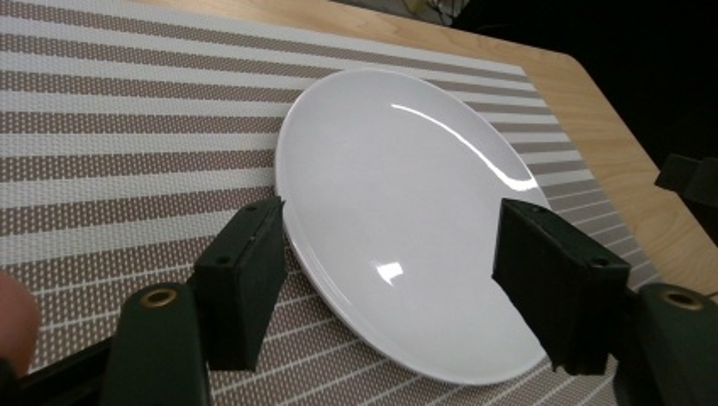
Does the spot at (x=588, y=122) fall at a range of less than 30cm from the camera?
No.

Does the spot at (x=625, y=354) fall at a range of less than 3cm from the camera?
No.

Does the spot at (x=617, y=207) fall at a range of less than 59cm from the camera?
Yes.

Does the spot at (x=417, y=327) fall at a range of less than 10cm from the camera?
No.

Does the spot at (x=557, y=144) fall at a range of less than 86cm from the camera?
Yes.

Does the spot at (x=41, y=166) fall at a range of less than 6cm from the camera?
No.

